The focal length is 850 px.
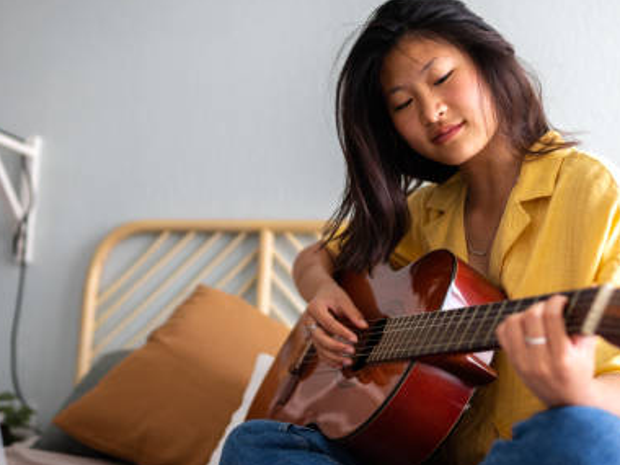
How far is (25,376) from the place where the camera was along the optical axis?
2358 millimetres

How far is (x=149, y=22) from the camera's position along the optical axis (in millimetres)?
2393

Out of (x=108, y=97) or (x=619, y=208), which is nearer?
(x=619, y=208)

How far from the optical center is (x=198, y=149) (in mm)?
2284

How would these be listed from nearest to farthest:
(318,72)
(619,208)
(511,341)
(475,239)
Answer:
(511,341) < (619,208) < (475,239) < (318,72)

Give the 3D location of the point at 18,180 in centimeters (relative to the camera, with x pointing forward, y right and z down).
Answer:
(246, -84, -15)

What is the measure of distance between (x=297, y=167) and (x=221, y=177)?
0.22m

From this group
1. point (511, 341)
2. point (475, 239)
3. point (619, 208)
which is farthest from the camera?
point (475, 239)

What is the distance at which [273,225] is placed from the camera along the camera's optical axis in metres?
2.13

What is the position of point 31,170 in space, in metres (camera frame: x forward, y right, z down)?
(2.43, -0.79, -0.18)

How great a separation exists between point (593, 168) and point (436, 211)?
347 millimetres

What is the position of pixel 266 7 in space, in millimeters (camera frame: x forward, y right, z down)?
(2261, -114, -592)

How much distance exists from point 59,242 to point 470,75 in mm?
1544

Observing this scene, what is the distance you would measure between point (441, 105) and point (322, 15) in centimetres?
111

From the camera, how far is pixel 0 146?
249cm

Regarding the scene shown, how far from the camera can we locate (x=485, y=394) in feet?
3.50

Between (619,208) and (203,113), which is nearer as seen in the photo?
(619,208)

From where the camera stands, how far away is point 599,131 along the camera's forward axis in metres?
1.88

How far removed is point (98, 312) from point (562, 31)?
4.57ft

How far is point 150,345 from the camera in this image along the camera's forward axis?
6.09 ft

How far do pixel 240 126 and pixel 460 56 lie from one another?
3.66 ft

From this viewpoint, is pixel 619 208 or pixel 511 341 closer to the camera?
pixel 511 341

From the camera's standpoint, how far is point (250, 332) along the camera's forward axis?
1.86 meters
